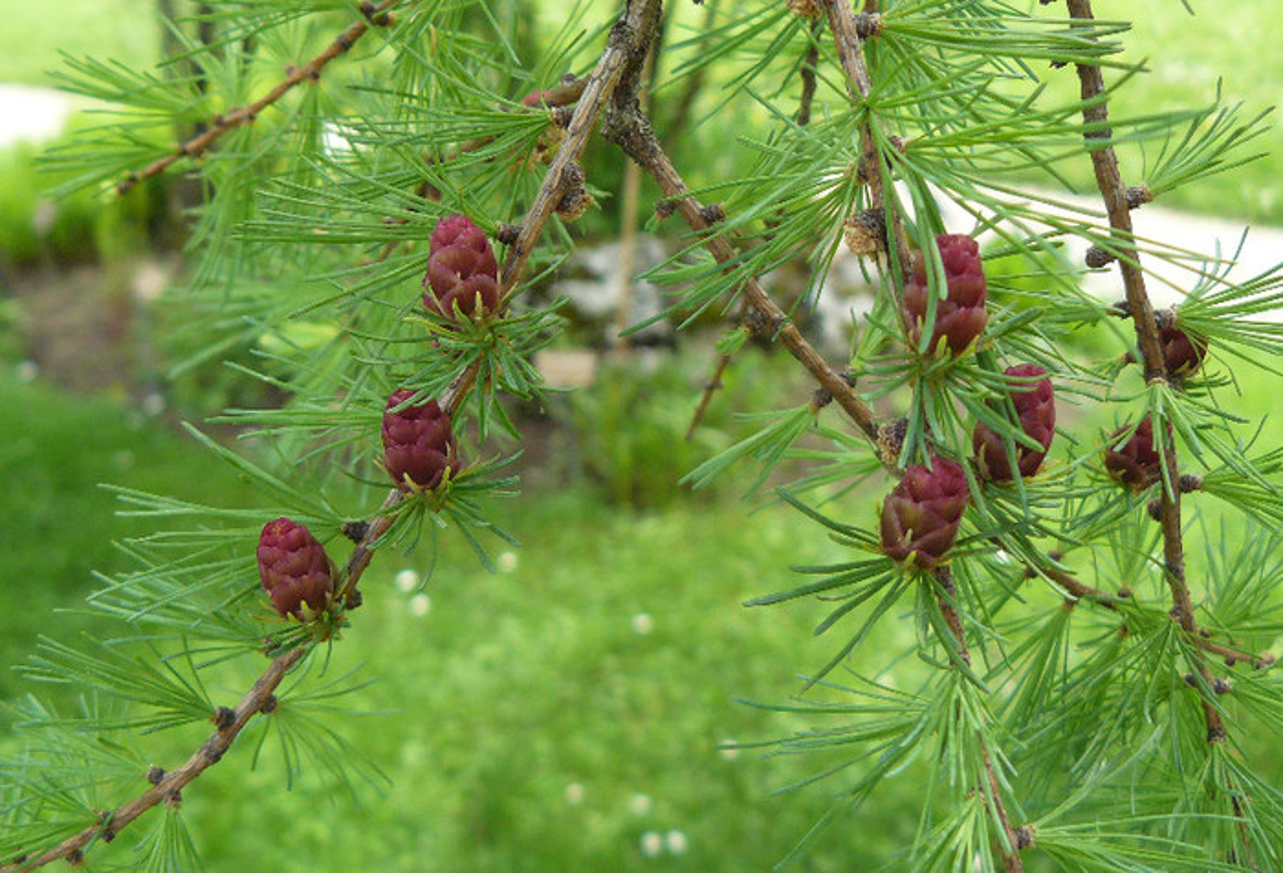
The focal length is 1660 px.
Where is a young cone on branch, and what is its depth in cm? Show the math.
Location: (957, 301)
Endpoints: (933, 353), (959, 233)
Size in pixels = √((959 − 933)² + (353 − 233)²) = 123 px
Real size ≈ 2.1 cm
Distance = focal length × real size ÷ size in pixels = 1660 × 2.1 ÷ 123 = 28.3 cm
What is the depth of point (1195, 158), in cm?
36.9
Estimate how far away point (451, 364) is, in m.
0.32
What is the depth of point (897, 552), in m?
0.30
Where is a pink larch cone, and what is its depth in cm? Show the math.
Location: (1030, 422)
Endpoints: (994, 481), (1045, 371)
Size in pixels = √((1045 − 994)² + (481 − 371)²) = 121 px
Real size ≈ 2.3 cm
Distance = focal length × real size ÷ size in pixels = 1660 × 2.3 ÷ 121 = 31.6 cm
